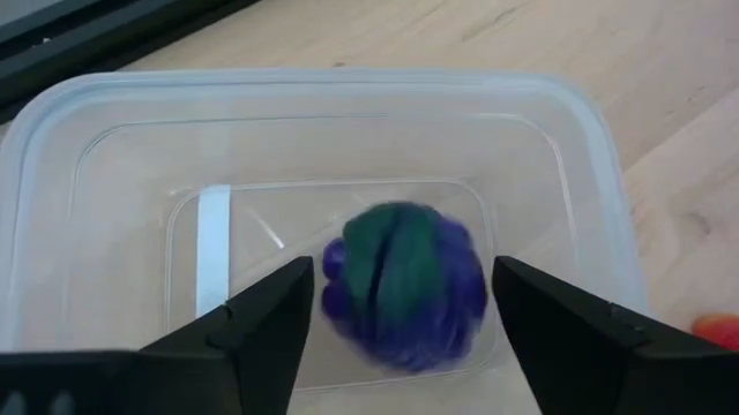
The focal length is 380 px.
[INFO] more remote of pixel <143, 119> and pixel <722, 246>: pixel <722, 246>
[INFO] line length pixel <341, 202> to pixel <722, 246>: 17.9 centimetres
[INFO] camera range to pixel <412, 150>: 15.3 centimetres
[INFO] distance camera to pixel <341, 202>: 15.7 centimetres
